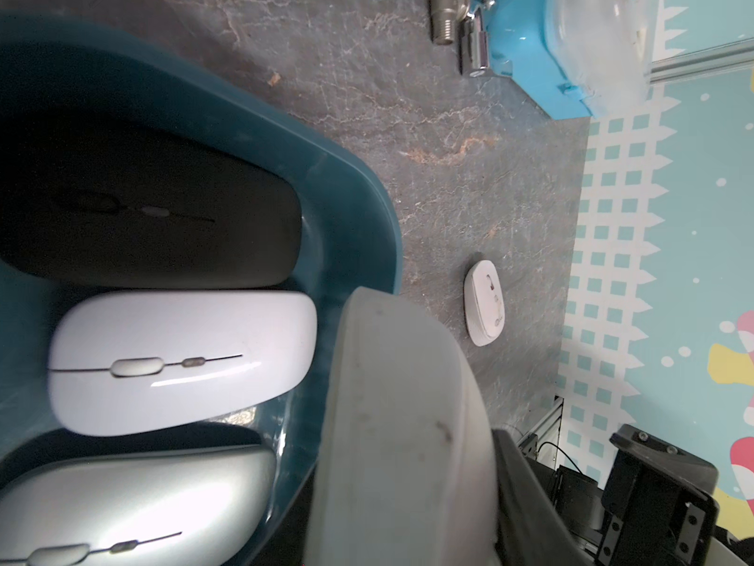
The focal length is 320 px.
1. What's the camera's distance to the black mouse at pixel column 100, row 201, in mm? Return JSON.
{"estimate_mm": 114}
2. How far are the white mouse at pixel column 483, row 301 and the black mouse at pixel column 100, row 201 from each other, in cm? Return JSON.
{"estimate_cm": 31.4}
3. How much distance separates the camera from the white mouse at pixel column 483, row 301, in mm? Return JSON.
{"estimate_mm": 357}
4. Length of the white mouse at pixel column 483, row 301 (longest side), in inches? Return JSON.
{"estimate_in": 3.5}
